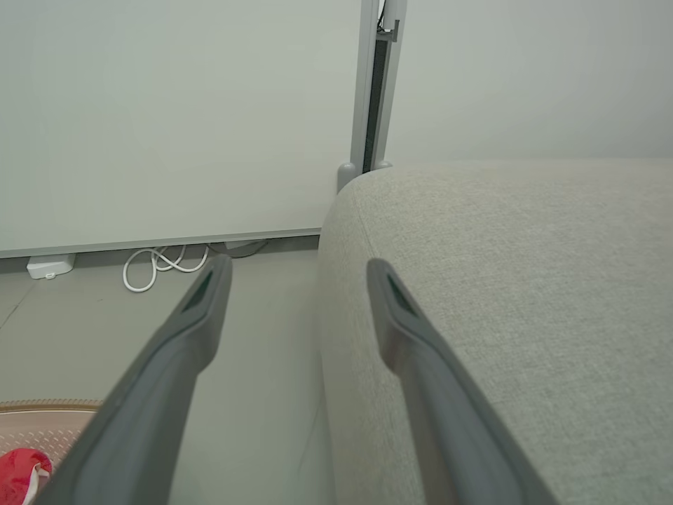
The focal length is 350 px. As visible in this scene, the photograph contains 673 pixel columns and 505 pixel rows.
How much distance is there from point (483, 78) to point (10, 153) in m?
0.92

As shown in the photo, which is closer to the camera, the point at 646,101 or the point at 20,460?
the point at 20,460

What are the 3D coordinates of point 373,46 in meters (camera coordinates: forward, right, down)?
(0.607, 0.064, -0.365)

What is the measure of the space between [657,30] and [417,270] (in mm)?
790

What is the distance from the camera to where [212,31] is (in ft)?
1.76

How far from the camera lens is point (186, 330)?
0.241 ft

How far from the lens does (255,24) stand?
0.55 m

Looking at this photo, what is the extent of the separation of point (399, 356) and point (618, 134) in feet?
3.24

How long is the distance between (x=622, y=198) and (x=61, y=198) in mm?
908

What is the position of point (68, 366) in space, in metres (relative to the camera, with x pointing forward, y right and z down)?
(0.566, -0.487, 0.208)

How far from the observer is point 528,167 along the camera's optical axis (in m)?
0.45

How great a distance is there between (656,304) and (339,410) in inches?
9.76

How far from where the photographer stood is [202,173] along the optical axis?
26.74 inches

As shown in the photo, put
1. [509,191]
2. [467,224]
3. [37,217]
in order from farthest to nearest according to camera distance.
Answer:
1. [37,217]
2. [509,191]
3. [467,224]

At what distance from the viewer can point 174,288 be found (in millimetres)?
739

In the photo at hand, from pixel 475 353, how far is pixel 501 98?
65.2 centimetres

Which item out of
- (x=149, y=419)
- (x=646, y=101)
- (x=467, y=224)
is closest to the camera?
(x=149, y=419)

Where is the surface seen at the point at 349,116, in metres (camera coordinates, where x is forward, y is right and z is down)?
(0.674, 0.023, -0.268)

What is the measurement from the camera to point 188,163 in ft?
2.17

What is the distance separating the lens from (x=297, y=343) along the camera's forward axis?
648 millimetres

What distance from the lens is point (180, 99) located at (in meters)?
0.59

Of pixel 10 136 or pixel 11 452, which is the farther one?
pixel 10 136

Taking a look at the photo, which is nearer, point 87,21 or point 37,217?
point 87,21
